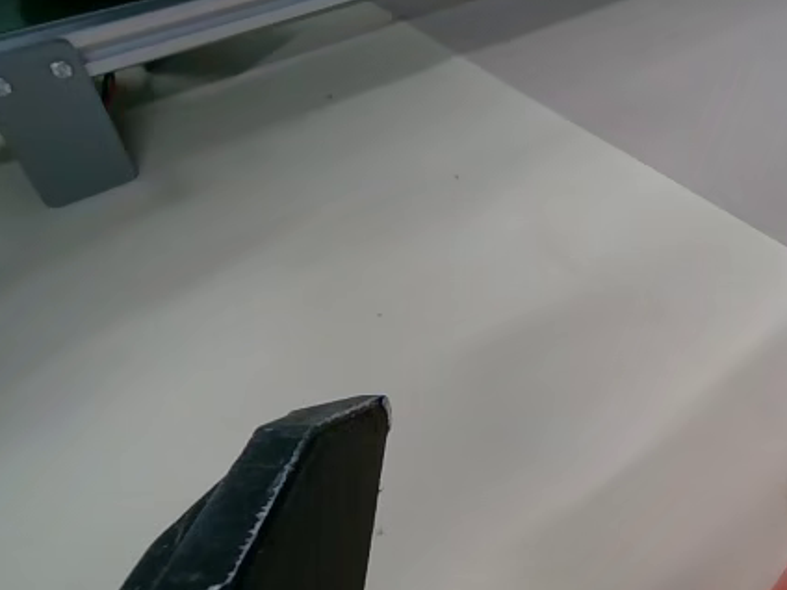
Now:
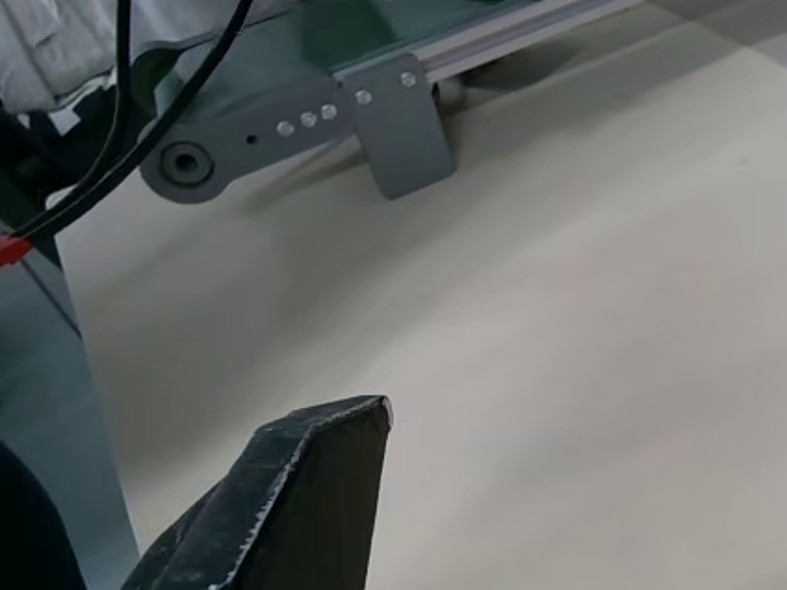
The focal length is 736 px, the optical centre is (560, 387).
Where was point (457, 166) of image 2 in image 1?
[139, 167]
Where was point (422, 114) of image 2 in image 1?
[85, 110]
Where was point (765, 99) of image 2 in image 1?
[476, 110]
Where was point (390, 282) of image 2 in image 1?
[55, 307]
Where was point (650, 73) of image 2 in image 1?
[360, 74]
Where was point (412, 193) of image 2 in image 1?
[84, 198]
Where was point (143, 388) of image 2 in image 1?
out of view
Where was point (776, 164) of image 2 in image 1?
[485, 180]
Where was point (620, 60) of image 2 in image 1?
[329, 56]
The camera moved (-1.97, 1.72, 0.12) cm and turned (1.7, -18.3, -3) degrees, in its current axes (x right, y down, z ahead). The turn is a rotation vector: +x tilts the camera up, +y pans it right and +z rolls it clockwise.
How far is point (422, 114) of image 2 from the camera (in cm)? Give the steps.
Same point in image 1: (85, 110)
Lens distortion: too large to triangulate
Estimated depth: about 34.3 cm
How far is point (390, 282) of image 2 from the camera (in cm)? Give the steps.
Same point in image 1: (55, 307)
Lens distortion: too large to triangulate
Estimated depth: about 32.3 cm
